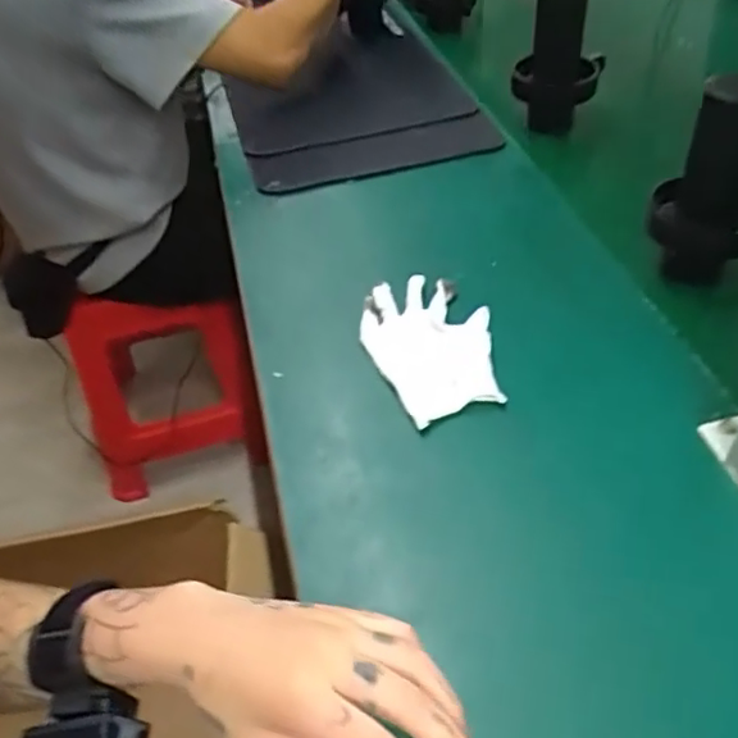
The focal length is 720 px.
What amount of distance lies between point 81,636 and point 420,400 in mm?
286

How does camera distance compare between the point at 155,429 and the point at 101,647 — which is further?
the point at 155,429

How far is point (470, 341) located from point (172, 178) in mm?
592

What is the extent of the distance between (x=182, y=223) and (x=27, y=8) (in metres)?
0.374

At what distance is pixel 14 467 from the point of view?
1484 millimetres

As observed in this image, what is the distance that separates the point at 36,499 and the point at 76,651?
47.03 inches

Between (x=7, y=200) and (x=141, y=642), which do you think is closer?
(x=141, y=642)

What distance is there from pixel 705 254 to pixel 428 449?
0.303m

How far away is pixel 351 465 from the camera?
52.6cm

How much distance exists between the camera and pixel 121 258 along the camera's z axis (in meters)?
1.044

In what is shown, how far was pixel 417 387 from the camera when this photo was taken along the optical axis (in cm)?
56.2

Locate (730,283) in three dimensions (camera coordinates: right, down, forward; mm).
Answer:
(311, -73, 614)

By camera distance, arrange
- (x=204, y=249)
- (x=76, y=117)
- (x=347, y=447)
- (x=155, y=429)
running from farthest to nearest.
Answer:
(x=155, y=429), (x=204, y=249), (x=76, y=117), (x=347, y=447)

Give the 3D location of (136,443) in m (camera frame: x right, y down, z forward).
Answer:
(-0.417, 0.134, 1.282)

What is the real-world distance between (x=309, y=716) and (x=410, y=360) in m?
0.325

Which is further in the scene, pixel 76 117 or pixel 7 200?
pixel 7 200

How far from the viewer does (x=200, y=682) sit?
341 millimetres

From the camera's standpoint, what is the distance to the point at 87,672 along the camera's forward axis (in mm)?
374

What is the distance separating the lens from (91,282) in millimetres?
1077

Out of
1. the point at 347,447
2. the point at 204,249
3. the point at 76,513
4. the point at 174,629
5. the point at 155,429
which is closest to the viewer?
the point at 174,629

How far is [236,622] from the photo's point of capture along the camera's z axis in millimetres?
359

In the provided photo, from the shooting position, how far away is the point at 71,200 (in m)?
0.945

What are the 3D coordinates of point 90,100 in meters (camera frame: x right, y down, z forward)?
(-0.331, -0.319, 0.850)
